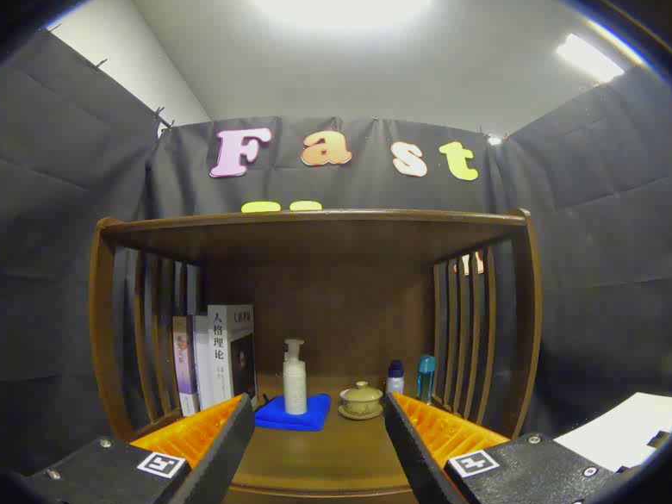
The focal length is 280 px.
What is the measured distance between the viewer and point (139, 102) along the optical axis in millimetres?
955

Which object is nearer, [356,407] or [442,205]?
[356,407]

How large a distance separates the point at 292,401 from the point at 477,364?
34.5 centimetres

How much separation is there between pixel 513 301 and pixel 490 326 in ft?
2.967

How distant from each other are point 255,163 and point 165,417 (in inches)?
42.83

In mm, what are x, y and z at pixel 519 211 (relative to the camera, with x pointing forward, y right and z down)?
(310, 239, -67)

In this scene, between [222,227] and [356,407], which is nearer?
[222,227]

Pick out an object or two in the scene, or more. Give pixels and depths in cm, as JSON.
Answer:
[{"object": "blue cloth", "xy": [315, 414], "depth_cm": 44.7}, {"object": "countertop", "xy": [319, 466], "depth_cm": 28.7}]

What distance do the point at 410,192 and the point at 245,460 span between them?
45.54 inches

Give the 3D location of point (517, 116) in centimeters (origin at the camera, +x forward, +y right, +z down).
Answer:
(181.4, 161.4, -142.0)

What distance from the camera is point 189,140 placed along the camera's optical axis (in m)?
1.106

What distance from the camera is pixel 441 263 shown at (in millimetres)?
582

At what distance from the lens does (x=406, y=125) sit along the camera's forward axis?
1271mm

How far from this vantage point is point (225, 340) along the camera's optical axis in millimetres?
414

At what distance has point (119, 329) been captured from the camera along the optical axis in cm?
73.6

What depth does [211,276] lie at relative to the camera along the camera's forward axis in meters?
0.606

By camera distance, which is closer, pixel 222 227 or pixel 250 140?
pixel 222 227

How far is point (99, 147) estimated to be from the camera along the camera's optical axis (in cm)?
76.2
